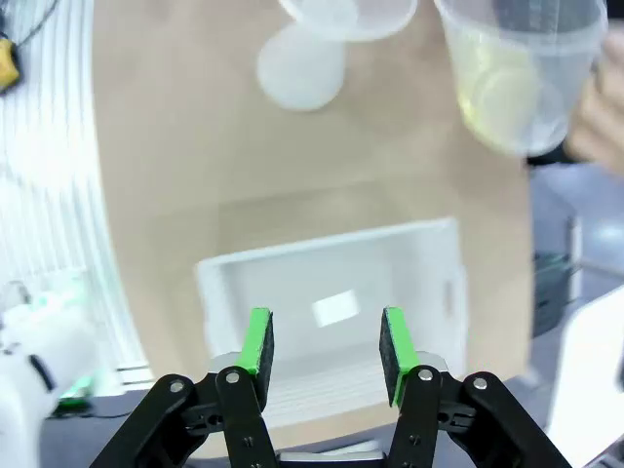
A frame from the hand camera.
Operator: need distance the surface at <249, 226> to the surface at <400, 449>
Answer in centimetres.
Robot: ~36.4 cm.
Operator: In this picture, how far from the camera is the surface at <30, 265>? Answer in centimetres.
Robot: ~48.3 cm.
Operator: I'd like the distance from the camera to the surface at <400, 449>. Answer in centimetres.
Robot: ~7.4 cm.
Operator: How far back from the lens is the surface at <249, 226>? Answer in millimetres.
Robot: ~418 mm.
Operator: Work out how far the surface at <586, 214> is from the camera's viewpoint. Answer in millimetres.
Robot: ~1487 mm.
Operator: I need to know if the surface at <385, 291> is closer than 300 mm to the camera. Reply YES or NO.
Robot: NO.
